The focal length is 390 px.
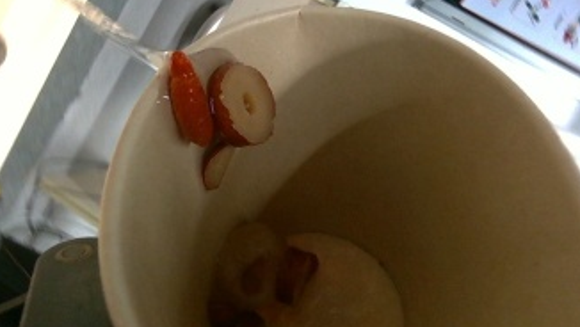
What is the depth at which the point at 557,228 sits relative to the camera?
2.69 inches

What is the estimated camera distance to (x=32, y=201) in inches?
60.48

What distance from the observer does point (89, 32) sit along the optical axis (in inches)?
51.16

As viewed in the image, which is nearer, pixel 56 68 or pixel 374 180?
pixel 374 180

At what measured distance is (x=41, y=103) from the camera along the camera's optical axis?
129.2 centimetres

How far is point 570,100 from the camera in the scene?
1.365 m

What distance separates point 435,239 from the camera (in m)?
0.103

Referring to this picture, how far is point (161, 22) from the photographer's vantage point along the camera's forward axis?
64.06 inches

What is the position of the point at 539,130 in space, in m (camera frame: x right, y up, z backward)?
(0.046, 0.006, -0.072)

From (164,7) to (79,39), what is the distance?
44.4cm

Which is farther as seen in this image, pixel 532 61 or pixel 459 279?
pixel 532 61

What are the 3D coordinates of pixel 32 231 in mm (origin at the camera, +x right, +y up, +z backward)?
(-1121, -298, -1661)

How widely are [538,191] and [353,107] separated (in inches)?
1.78

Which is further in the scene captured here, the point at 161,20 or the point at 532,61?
the point at 161,20

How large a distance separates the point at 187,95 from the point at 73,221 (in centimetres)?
189.9

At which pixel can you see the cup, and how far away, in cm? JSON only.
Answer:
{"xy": [458, 205], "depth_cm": 9.2}

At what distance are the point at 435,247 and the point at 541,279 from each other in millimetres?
35

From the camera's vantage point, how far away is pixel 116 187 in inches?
2.40
